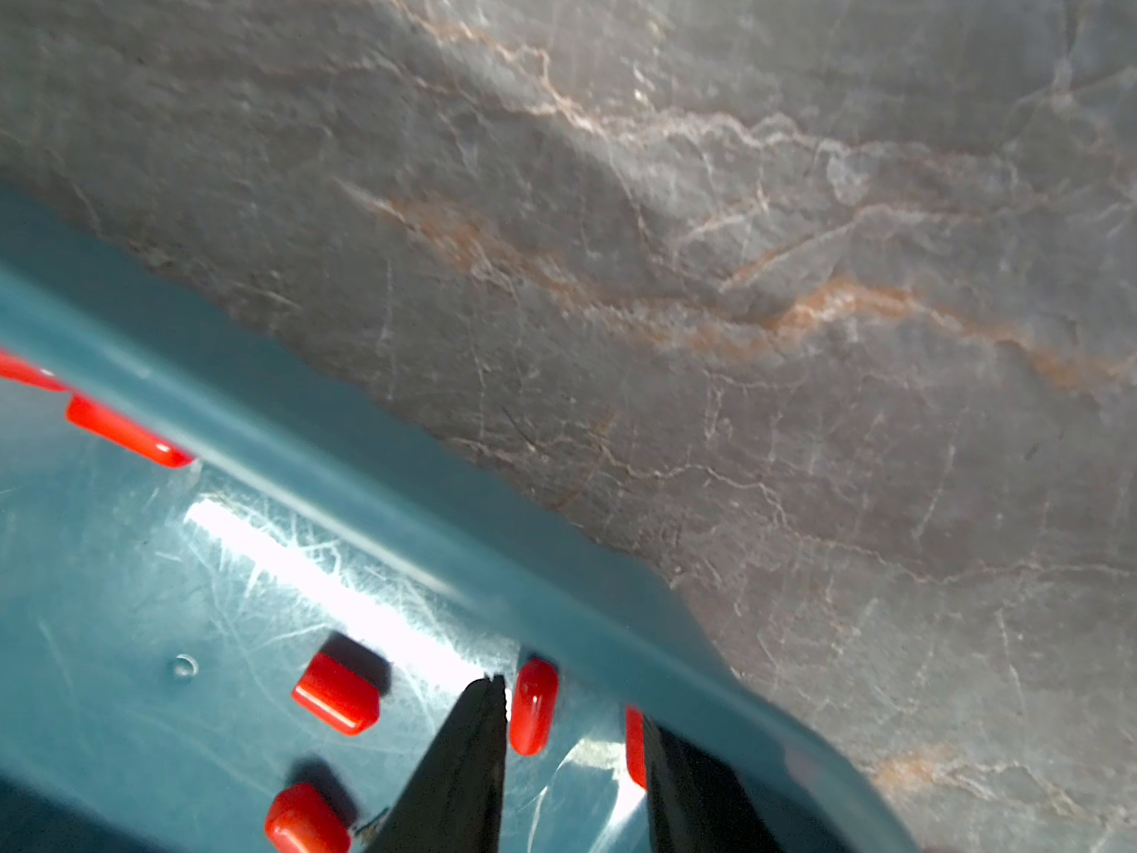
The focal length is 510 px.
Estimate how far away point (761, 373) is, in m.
0.110
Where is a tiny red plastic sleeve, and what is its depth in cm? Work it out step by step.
Position in the image: (336, 695)
Edge pixels: (304, 675), (376, 721)
Size in the image = √((376 − 304)² + (721 − 675)²) = 85 px
Physical size ≈ 1.8 cm
Distance = focal length × physical size / size in the image = 510 × 1.8 / 85 = 10.8 cm
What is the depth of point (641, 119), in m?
0.101
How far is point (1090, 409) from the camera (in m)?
0.116
